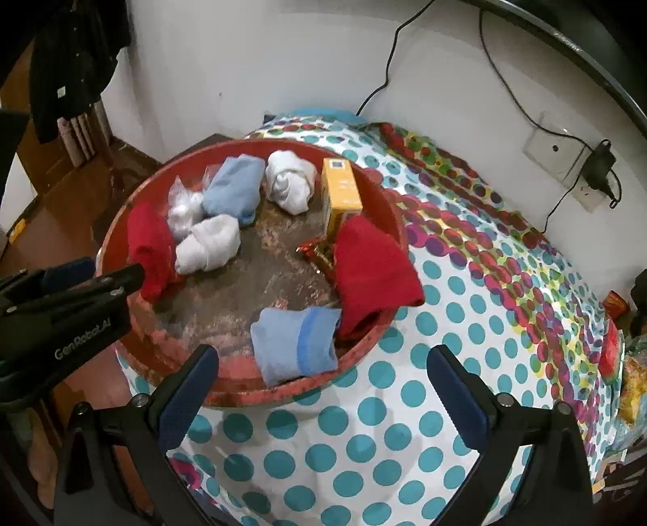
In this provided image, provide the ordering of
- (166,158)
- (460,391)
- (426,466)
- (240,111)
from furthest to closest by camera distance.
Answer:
(166,158) > (240,111) > (426,466) > (460,391)

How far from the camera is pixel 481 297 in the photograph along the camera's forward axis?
249 millimetres

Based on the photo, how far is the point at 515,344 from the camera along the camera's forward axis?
0.22 meters

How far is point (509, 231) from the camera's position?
12.66 inches

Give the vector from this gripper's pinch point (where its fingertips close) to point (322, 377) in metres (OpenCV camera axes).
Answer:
(-0.001, 0.033, 0.028)

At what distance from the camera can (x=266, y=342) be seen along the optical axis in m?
0.17

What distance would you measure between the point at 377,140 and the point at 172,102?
35.25 inches

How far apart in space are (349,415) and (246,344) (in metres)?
0.10

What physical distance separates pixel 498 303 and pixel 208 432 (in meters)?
0.33

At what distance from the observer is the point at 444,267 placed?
0.27 meters

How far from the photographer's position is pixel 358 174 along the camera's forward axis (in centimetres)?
28.8

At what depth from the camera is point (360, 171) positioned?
0.28 m

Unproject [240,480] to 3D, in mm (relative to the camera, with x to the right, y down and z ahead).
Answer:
(-65, 162, 136)

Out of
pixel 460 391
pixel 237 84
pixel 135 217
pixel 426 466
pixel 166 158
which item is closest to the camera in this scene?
pixel 460 391

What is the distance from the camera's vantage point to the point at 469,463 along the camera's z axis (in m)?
0.15

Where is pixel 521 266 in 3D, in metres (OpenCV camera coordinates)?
(0.297, -0.012, 0.284)

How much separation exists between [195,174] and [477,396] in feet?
1.24

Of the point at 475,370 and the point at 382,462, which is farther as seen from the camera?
the point at 475,370

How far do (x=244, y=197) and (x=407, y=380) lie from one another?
9.34 inches

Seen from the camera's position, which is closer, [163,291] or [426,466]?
[426,466]

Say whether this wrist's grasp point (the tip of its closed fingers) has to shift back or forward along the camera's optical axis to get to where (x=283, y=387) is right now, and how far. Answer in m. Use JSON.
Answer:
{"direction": "forward", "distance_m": 0.022}

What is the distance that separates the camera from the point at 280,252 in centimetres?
25.3

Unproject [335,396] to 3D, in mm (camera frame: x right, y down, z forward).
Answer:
(10, 99, 184)

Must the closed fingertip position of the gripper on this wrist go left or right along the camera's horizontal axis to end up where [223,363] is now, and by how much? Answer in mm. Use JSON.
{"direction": "left", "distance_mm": 85}

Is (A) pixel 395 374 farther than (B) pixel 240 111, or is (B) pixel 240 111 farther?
(B) pixel 240 111

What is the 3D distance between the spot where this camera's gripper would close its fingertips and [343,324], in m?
0.06

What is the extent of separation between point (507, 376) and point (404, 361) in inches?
5.22
